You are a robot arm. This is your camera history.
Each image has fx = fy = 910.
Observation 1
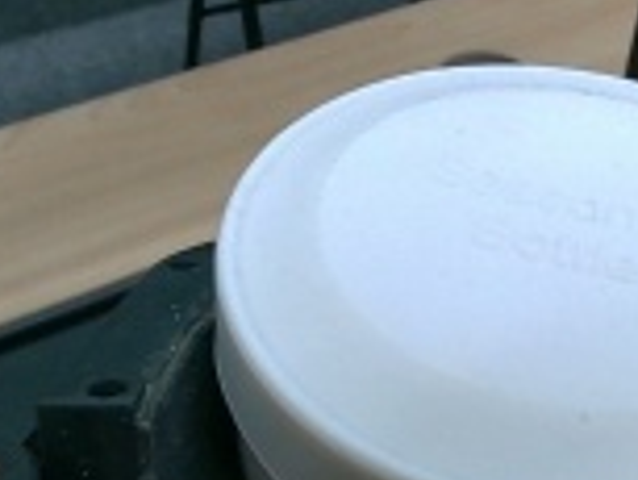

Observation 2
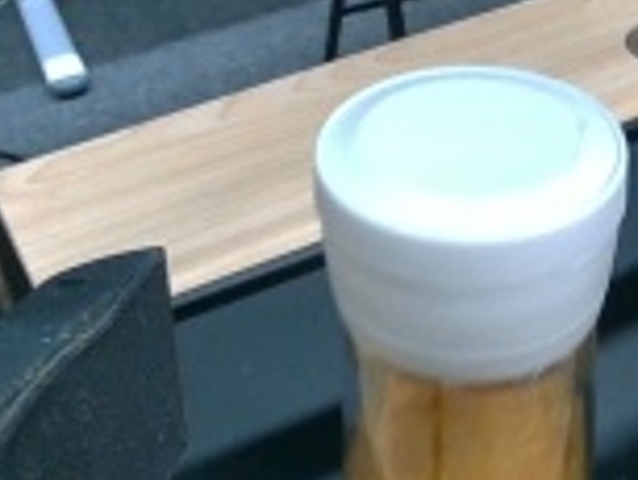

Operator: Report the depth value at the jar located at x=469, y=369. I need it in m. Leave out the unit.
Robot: 0.16
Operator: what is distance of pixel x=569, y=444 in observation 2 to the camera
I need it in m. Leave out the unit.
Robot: 0.19
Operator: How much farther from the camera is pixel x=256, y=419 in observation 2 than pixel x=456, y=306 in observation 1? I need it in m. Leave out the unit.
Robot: 0.24
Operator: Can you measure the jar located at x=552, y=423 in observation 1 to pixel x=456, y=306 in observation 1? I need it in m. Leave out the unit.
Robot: 0.01
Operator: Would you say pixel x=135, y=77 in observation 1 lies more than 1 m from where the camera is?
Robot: Yes.
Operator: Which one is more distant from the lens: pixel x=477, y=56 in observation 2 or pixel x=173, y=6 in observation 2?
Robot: pixel x=173, y=6 in observation 2
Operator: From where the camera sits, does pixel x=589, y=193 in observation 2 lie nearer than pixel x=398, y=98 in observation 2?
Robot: Yes.
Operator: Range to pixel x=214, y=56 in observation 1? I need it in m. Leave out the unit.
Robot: 1.66
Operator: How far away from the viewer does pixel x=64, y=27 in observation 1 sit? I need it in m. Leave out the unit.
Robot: 1.83
